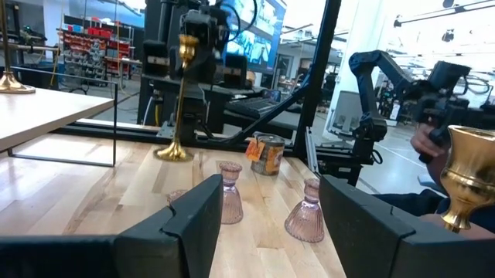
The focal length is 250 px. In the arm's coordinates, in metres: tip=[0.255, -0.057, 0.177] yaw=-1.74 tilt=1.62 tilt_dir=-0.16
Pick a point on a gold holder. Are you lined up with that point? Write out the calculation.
Gold holder: at (174, 154)
Going straight down, the gripper lands: below the image
Error right in the image ≈ -0.143 m
Error up in the image ≈ 0.385 m
Image right, in the arm's axes = (cos(yaw), sin(yaw)) = (cos(-1.74), sin(-1.74)) = (-0.168, -0.986)
Image up, in the arm's axes = (-sin(yaw), cos(yaw)) = (0.986, -0.168)
Move = error right × image right + error up × image up = -0.143 × (-0.168, -0.986) + 0.385 × (0.986, -0.168) = (0.404, 0.076) m
Target = tip + move = (0.255, -0.057) + (0.404, 0.076) = (0.659, 0.019) m
Distance to move = √(0.404² + 0.076²) = 0.411 m
Lined up (within 0.02 m)? 0.411 ≥ 0.02, so no
